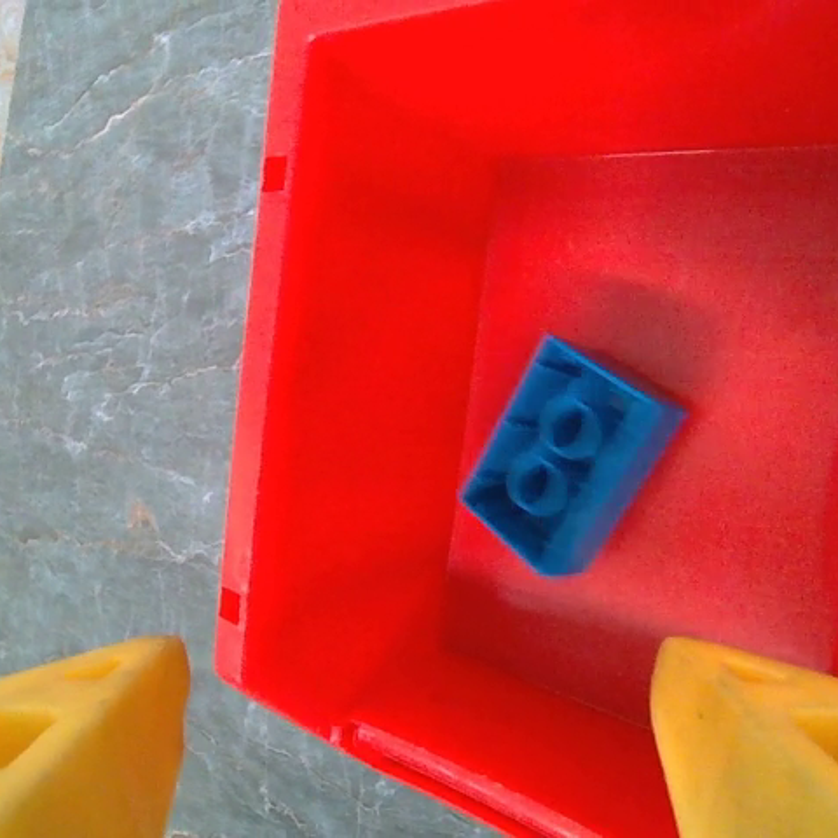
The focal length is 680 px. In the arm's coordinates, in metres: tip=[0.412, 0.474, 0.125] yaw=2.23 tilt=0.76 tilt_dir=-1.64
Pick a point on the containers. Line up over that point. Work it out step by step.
Containers: at (362, 350)
Where the gripper would land: (641, 559)
Gap right in the picture ≈ -0.046 m
Gap up in the picture ≈ 0.051 m
Picture right, in the arm's axes = (cos(yaw), sin(yaw)) = (cos(2.23), sin(2.23)) = (-0.612, 0.790)
Picture up, in the arm's axes = (-sin(yaw), cos(yaw)) = (-0.790, -0.612)
Move = gap right × picture right + gap up × picture up = -0.046 × (-0.612, 0.790) + 0.051 × (-0.790, -0.612) = (-0.012, -0.068) m
Target = tip + move = (0.412, 0.474) + (-0.012, -0.068) = (0.400, 0.406) m
Distance to move = √((-0.012)² + (-0.068)²) = 0.069 m
Lined up to begin with (within 0.02 m)? 0.069 ≥ 0.02, so no
